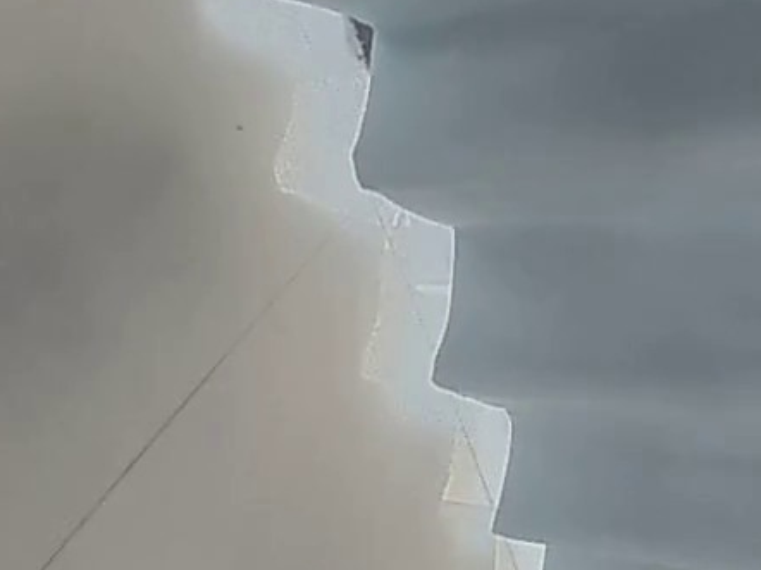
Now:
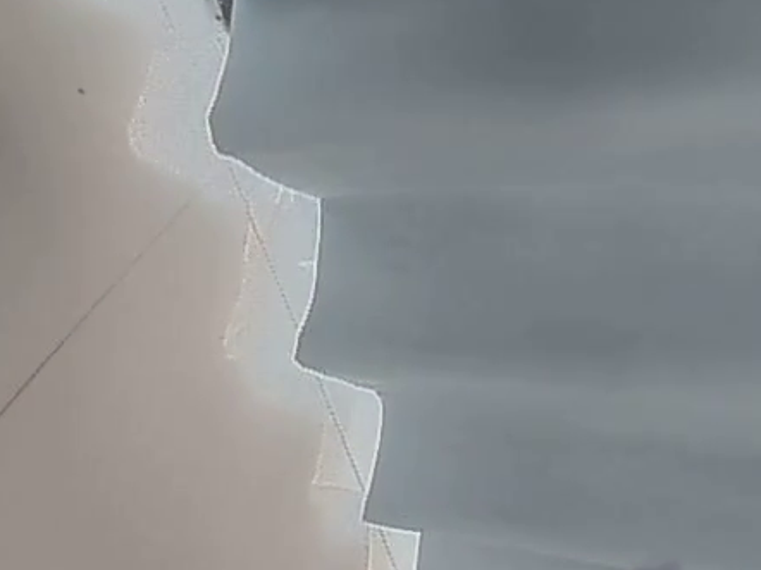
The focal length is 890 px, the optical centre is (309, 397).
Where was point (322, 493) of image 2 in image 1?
[454, 507]
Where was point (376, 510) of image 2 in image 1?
[504, 524]
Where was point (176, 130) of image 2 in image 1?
[321, 165]
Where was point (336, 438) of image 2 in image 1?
[467, 455]
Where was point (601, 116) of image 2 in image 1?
[721, 150]
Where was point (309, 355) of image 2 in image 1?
[443, 376]
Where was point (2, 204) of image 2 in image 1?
[167, 232]
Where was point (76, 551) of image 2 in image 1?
[227, 554]
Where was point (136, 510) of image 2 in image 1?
[281, 517]
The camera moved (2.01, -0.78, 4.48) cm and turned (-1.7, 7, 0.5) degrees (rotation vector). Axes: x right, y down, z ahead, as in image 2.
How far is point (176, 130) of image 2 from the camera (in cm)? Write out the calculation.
Match in image 1: (321, 165)
Lens distortion: too large to triangulate
Depth ≈ 62.6 cm
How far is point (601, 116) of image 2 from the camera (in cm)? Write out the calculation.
Match in image 1: (721, 150)
Lens distortion: too large to triangulate
Depth ≈ 45.4 cm
